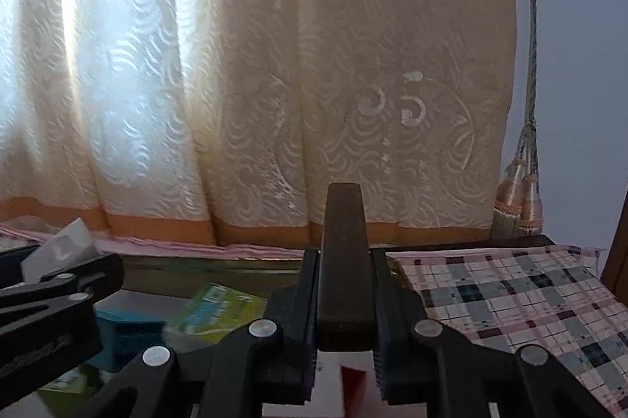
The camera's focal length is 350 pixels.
Which direction, right or left, is a sideways-moving arm going if it passes over the charger before the green packet seen at x=217, y=308?
Answer: right
Suppose a gust pushed the charger rightward in the camera's view. Would that bring it nearer to the dark brown flat bar side to side?
Answer: yes
A list sorted from nearest to farthest from the camera puts the green packet seen at x=217, y=308 before the charger. Is that order correct or wrong?
Answer: wrong
Which of the dark brown flat bar or the green packet seen at x=217, y=308 does not have the other one to its left, from the camera's view?
Answer: the green packet
Scanning this photo from bottom to top, which of the charger or the green packet seen at x=217, y=308 do you reach last?
Answer: the charger
